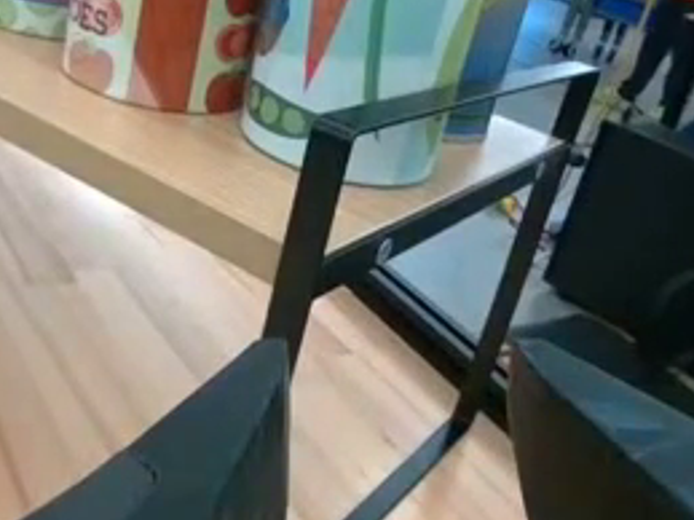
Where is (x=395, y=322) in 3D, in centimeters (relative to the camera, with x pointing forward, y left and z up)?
(49.3, -2.7, -3.5)

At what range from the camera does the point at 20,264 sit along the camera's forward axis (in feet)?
1.464

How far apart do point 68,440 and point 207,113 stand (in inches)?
5.83

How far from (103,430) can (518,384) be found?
28.0cm

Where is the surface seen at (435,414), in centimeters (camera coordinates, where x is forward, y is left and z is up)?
(42.6, -4.3, -7.5)

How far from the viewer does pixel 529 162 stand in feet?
1.092

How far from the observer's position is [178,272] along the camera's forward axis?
48.2cm

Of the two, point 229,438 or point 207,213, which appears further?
point 207,213

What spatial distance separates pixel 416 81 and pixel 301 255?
0.073 metres

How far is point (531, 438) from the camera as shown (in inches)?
3.83

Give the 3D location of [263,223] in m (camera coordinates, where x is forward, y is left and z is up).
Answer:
(0.212, 0.021, 0.009)

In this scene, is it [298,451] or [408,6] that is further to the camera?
[298,451]

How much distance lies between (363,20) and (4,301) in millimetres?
260

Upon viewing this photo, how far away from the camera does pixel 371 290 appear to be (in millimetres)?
513

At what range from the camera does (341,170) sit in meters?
0.200

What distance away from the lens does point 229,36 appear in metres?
0.264

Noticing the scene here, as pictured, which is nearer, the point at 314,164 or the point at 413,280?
the point at 314,164

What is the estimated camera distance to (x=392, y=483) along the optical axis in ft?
1.197

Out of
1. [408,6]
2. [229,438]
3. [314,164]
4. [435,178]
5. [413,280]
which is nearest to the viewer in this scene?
[229,438]

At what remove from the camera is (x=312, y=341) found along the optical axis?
1.499ft

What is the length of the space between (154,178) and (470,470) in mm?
234

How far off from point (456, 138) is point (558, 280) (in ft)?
8.768

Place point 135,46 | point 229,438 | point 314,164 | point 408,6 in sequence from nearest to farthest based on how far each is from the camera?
point 229,438, point 314,164, point 408,6, point 135,46
